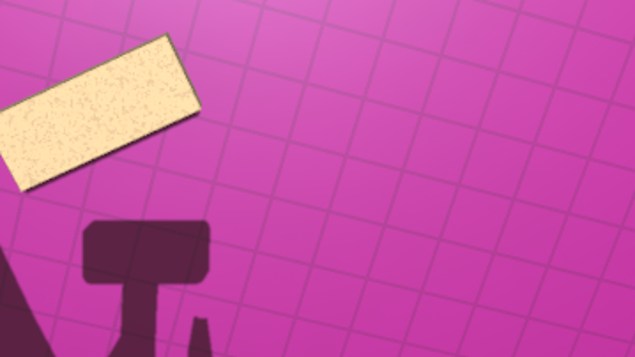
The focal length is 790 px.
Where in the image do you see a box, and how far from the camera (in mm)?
(94, 112), 357 mm

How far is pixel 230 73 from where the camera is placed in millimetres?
383

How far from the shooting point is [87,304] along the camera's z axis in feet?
1.330

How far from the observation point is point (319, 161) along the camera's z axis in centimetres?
40.2

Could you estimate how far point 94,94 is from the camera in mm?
355

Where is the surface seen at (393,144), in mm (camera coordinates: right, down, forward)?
(38, -18, 405)

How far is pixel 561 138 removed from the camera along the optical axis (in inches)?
16.42

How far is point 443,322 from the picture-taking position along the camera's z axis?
437mm

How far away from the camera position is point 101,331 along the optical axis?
0.411 meters

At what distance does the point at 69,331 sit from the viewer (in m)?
0.408
